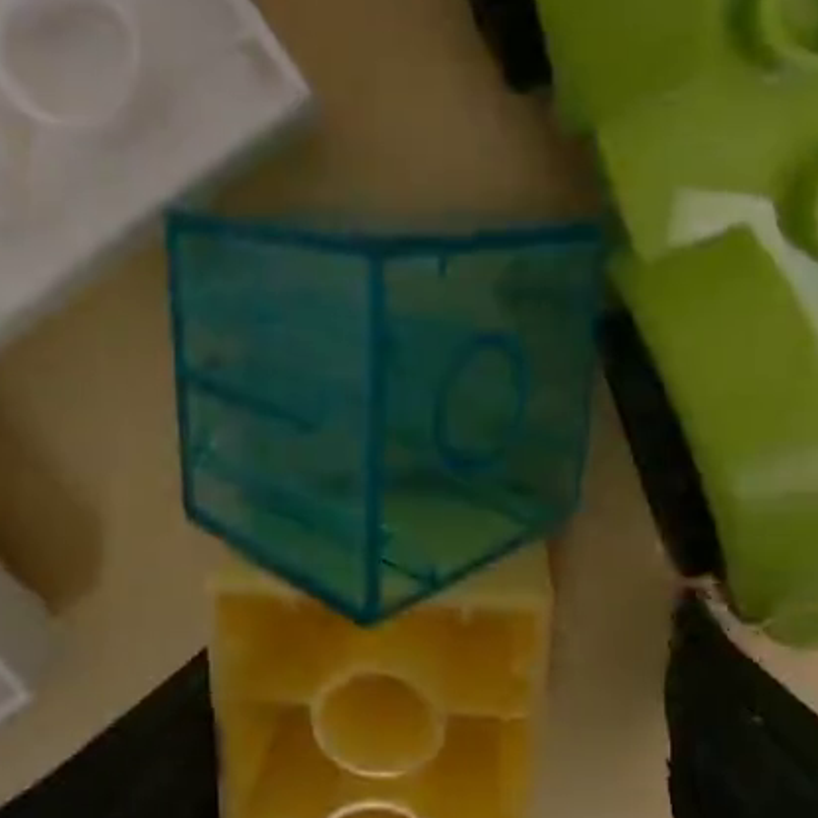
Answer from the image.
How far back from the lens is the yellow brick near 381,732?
7.4 centimetres.

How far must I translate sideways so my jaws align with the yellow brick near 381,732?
Left: 0.8 centimetres.

